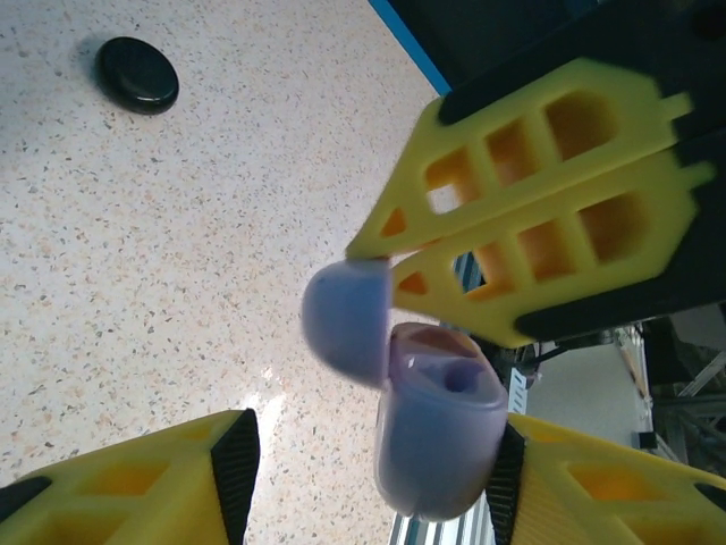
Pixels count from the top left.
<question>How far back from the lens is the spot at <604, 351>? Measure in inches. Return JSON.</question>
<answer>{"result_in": 30.3}</answer>
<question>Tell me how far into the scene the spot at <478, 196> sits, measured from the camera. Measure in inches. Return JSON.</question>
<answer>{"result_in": 3.3}</answer>
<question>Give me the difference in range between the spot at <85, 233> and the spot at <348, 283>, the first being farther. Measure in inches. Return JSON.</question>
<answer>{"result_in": 6.5}</answer>
